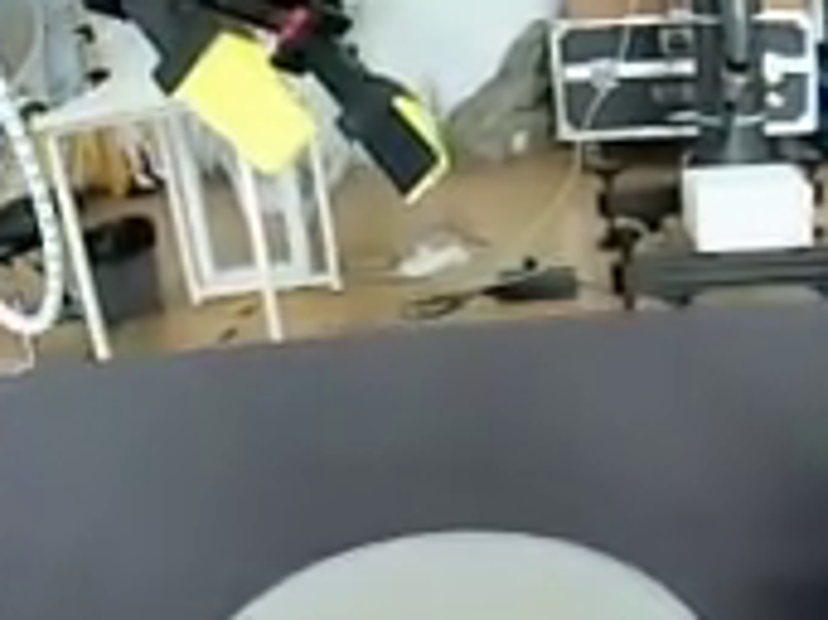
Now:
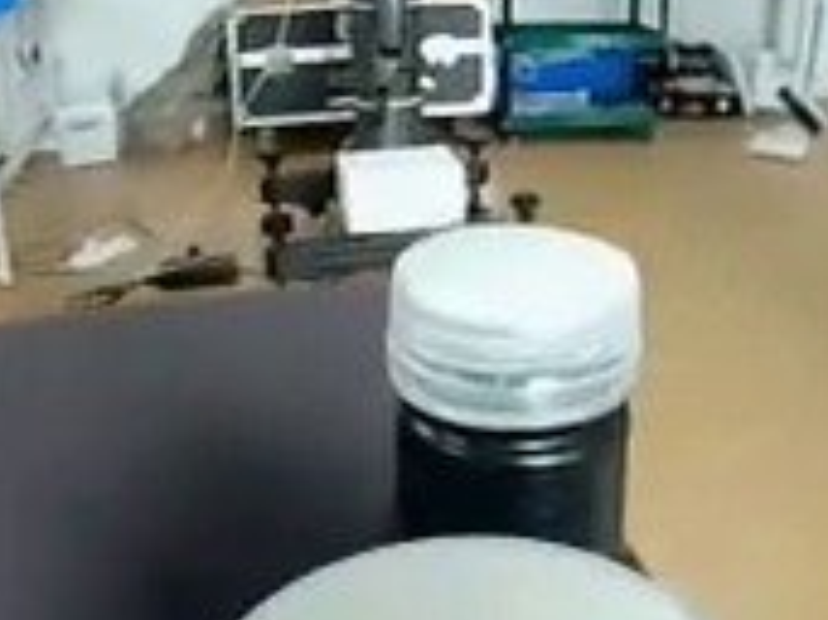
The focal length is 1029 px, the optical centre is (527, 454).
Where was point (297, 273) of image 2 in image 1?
[646, 289]
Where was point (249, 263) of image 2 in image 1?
[590, 278]
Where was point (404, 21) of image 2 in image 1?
[750, 36]
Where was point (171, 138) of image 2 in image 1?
[494, 149]
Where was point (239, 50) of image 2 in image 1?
[563, 64]
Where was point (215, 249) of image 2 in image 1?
[552, 262]
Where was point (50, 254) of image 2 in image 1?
[379, 261]
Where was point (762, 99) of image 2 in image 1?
out of view
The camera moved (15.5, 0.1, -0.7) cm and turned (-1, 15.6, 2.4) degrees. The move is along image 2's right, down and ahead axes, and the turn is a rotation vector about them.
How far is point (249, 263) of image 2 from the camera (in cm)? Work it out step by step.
In image 1: (590, 278)
Lens distortion: too large to triangulate
Depth by eye ≈ 266.1 cm
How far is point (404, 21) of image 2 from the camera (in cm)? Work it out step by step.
In image 1: (750, 36)
Lens distortion: too large to triangulate
Depth by eye ≈ 228.7 cm
